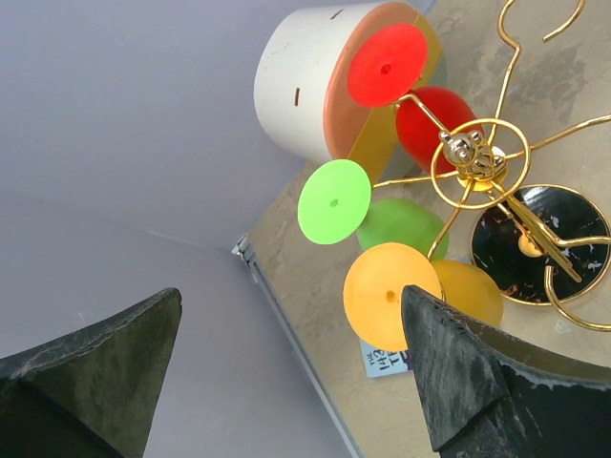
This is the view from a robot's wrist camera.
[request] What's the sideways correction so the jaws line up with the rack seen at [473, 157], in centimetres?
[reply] Looks like 11.1 centimetres to the right.
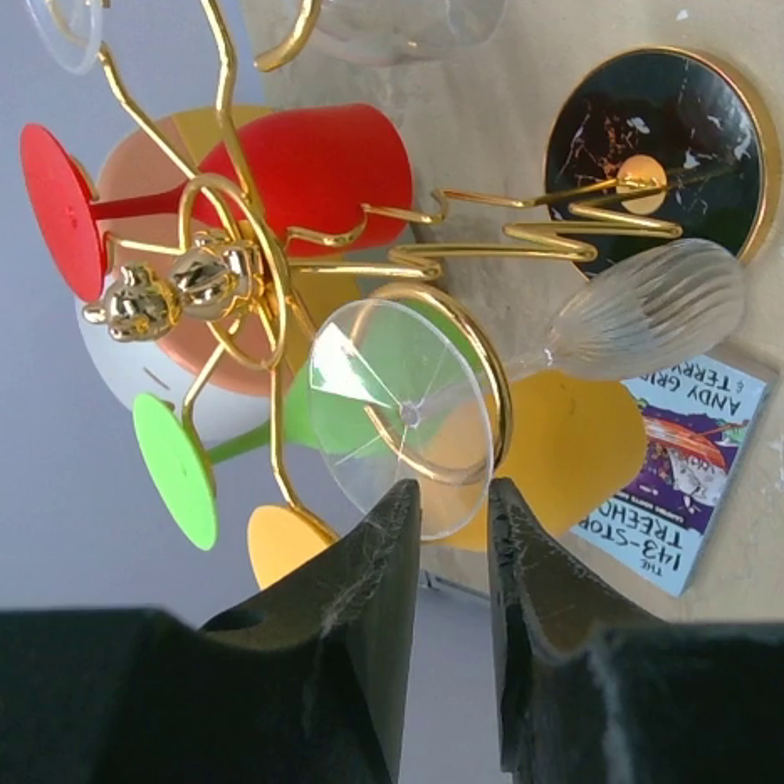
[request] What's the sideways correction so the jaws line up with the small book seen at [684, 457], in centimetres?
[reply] Looks like 14.3 centimetres to the right.
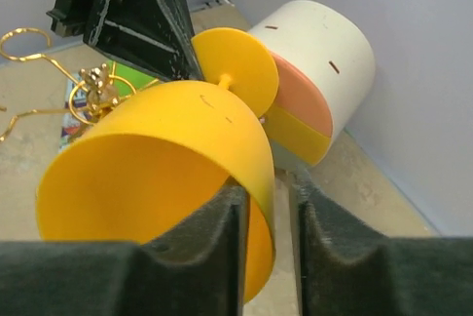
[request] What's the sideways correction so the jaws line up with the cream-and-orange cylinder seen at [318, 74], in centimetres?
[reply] Looks like 6.8 centimetres to the right.
